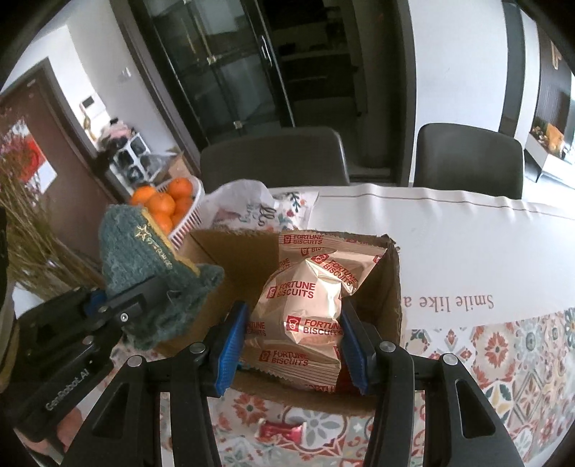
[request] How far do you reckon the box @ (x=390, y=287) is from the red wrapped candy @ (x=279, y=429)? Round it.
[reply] approximately 23 cm
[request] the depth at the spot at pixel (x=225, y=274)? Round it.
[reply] approximately 34 cm
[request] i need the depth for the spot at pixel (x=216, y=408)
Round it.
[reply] approximately 26 cm
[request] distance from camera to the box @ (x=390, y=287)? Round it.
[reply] approximately 18 cm
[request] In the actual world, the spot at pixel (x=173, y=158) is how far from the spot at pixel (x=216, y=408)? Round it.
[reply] approximately 164 cm
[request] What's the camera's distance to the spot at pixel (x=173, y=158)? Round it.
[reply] approximately 139 cm
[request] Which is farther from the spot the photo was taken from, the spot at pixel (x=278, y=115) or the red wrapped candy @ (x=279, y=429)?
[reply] the spot at pixel (x=278, y=115)
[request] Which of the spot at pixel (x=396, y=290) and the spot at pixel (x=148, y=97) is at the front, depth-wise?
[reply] the spot at pixel (x=396, y=290)
